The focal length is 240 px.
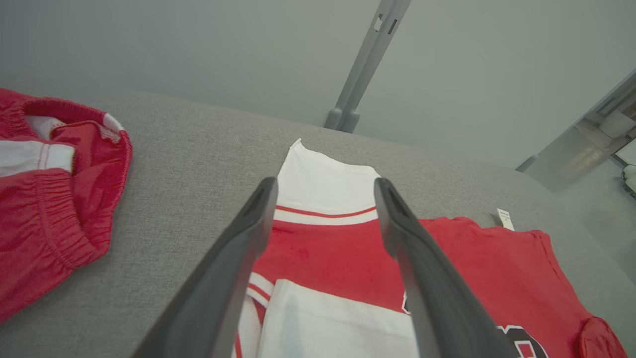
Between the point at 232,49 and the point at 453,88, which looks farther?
the point at 453,88

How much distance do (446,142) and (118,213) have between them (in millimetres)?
898

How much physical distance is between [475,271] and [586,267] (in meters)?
0.267

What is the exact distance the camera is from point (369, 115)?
700 mm

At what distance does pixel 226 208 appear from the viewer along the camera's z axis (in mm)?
213

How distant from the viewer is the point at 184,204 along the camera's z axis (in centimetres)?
20.3

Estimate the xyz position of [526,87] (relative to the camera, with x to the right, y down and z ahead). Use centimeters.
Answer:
(63.5, -25.6, 71.7)

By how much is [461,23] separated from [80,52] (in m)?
0.813

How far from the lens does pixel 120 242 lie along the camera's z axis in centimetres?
16.8

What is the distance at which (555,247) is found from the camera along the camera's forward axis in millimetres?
357

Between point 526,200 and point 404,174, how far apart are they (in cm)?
27.9

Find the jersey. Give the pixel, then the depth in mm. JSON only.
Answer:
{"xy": [337, 248], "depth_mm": 223}

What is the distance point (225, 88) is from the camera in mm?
574

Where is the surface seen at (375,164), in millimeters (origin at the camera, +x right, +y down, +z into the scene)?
(79, -9, 338)

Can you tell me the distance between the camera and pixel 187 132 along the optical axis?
0.269 metres

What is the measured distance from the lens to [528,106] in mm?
777

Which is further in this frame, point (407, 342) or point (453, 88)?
point (453, 88)

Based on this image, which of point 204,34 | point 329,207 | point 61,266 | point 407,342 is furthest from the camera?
point 204,34
